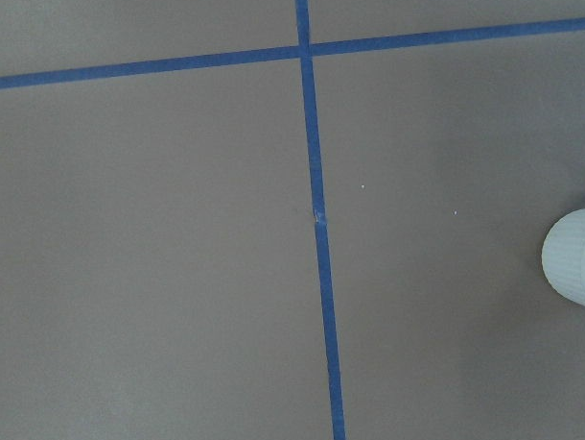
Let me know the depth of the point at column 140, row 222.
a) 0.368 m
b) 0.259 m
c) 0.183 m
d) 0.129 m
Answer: a
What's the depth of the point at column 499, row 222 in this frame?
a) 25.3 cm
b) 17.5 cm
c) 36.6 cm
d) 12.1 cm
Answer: c
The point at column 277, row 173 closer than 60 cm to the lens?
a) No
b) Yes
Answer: b
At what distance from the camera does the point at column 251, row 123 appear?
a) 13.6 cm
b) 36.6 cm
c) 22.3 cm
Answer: b
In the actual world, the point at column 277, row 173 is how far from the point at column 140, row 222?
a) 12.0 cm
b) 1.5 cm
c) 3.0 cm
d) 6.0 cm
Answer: a
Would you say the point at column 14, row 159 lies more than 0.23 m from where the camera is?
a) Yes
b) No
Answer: a
